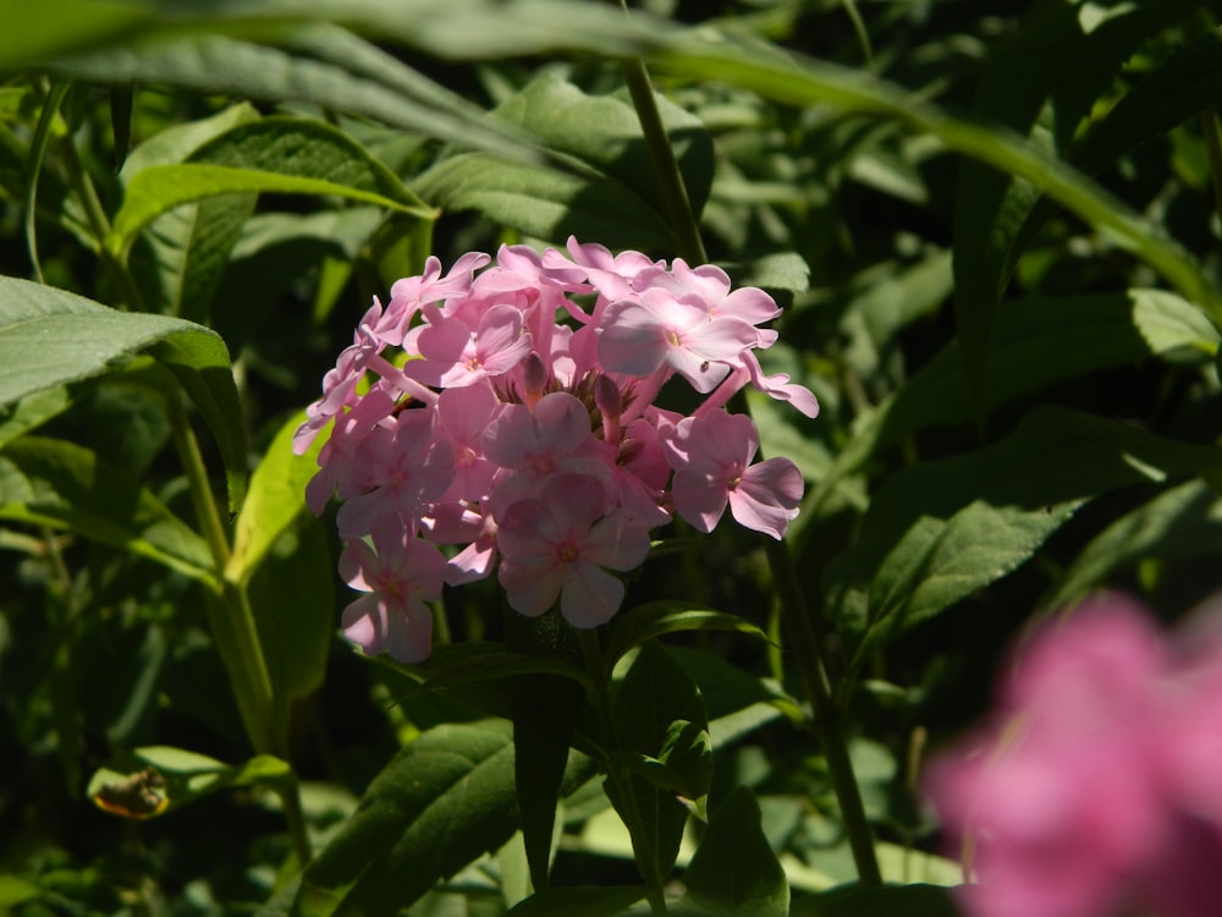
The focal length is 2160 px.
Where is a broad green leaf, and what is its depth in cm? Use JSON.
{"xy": [221, 182], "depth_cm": 43.3}
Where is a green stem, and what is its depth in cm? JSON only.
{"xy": [780, 556], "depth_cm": 40.5}
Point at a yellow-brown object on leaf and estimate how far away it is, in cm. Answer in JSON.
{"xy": [133, 795], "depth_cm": 44.9}
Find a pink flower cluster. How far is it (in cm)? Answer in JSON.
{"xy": [539, 430], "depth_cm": 33.7}
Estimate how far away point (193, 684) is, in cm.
54.9
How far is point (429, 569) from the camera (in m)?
0.349
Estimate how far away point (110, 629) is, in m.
0.552
